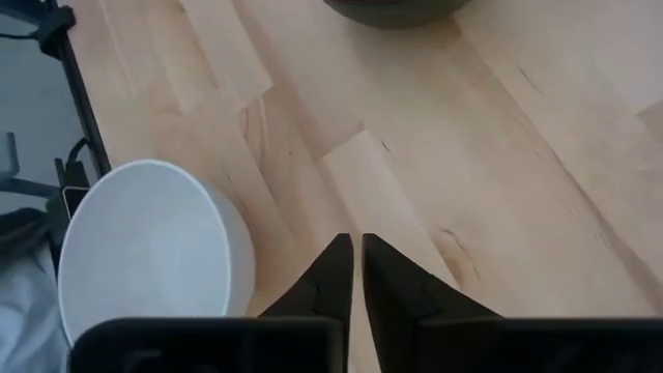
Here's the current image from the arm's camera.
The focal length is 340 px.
**Work out how far left or right the white bowl at (145, 254) is from the claw.**
6.4in left

**Along the tool's pointing axis, how far past the tip is the white bowl at (145, 254)?**
5.6in

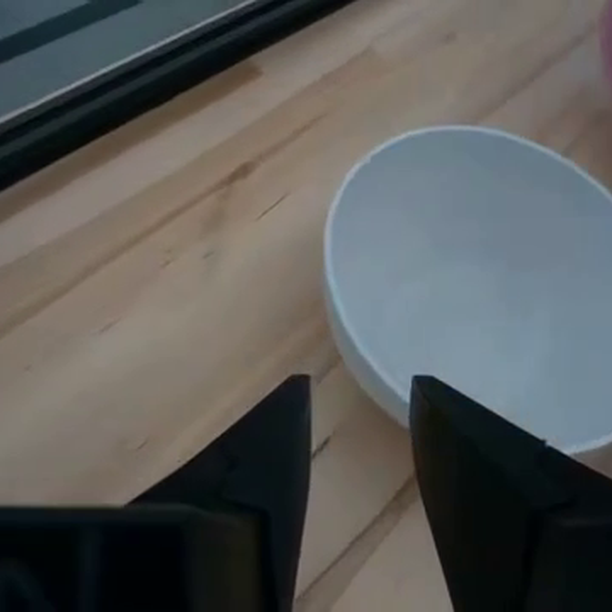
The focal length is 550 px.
**Work out how far left or right the white bowl at (500, 291) is from the claw.**
3.2in right

**Along the tool's pointing axis, how far past the tip is the white bowl at (500, 291)?**
6.7in

